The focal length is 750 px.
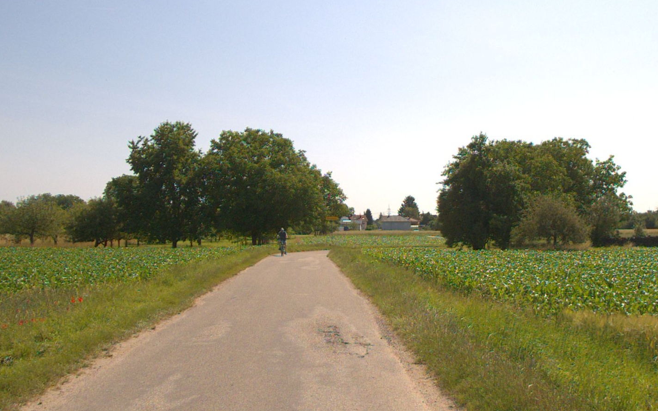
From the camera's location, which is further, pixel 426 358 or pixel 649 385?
pixel 426 358

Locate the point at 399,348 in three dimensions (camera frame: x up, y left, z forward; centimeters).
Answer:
(-172, -89, 935)

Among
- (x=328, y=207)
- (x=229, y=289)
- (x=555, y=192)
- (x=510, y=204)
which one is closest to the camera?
(x=229, y=289)

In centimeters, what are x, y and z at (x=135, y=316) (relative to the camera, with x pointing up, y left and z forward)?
(-171, 313, 1216)

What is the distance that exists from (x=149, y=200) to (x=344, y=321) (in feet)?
226

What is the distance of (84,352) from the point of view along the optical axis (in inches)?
352

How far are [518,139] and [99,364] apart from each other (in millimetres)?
68032

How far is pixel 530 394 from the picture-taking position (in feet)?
18.2

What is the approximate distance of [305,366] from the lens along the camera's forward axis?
8127mm

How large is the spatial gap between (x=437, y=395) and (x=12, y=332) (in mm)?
5966

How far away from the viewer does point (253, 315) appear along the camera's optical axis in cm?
1285

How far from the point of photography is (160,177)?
8055cm

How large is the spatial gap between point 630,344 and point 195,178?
72971 mm

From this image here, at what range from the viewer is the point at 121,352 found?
9429mm

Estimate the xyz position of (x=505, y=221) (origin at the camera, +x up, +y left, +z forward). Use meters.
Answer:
(-1.35, -15.52, 65.20)

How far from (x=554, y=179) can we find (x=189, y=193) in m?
37.4

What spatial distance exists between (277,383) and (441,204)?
60.2 m

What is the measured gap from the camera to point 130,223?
7917 centimetres

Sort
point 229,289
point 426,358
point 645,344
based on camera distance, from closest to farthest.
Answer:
point 426,358, point 645,344, point 229,289

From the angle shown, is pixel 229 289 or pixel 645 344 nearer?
pixel 645 344

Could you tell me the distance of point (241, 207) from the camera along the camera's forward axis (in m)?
77.2

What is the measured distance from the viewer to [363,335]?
10637 mm

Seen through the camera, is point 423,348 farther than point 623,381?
Yes
